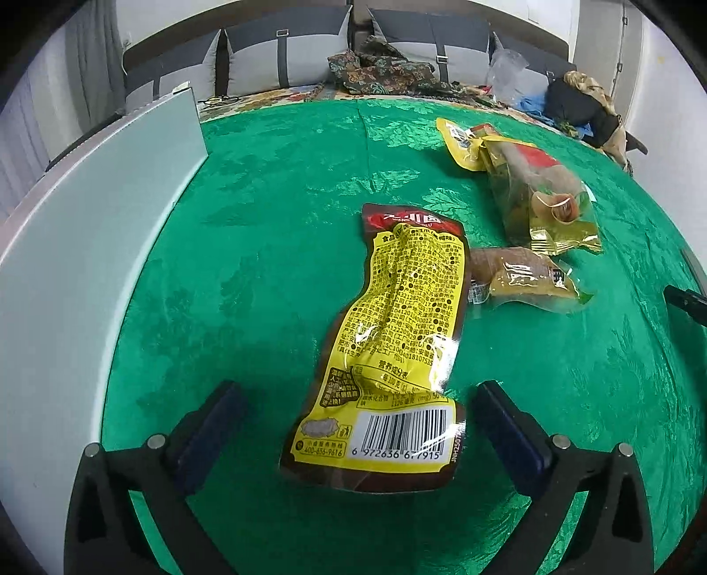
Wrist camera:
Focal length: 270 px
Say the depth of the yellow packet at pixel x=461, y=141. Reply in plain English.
Close to 0.214m.
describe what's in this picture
a gripper's two dark fingers reach over a bed covered in a green cloth with a few snack packets on it, and there are grey and dark cushions along the back.
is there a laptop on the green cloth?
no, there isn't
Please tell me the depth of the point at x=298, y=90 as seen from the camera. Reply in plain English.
Depth: 0.790m.
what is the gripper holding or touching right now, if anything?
it doesn't seem to be holding anything, its fingers are open on either side of a packet.
